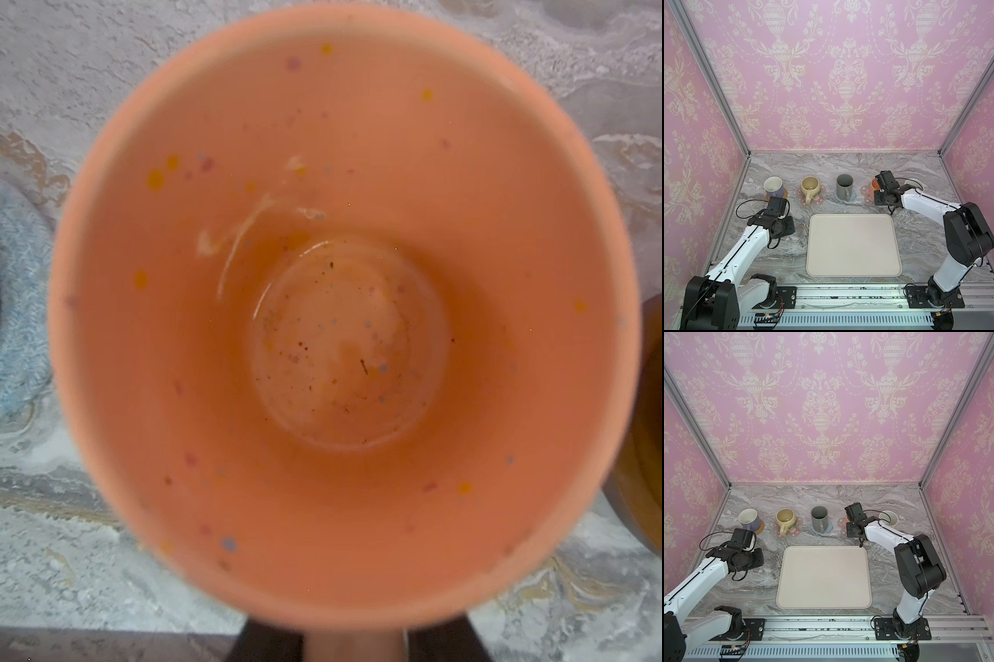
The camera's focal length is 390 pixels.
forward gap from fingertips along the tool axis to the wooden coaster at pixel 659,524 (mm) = 35
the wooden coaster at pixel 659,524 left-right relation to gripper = right
